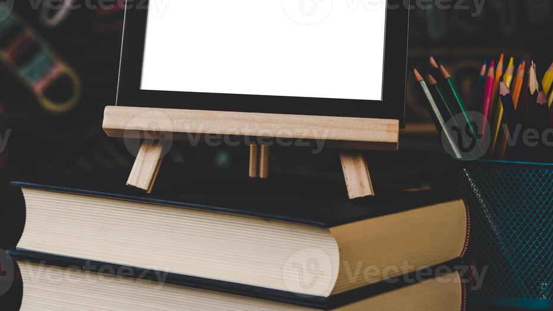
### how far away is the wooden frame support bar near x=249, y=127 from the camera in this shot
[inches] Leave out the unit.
33.3

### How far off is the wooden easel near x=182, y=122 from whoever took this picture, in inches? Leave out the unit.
33.7

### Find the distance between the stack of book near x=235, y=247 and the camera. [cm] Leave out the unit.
80.3

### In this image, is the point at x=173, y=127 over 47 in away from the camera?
nope

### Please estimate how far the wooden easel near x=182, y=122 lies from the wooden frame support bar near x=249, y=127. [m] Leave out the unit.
0.044

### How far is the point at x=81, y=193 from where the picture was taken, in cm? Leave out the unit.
85.4

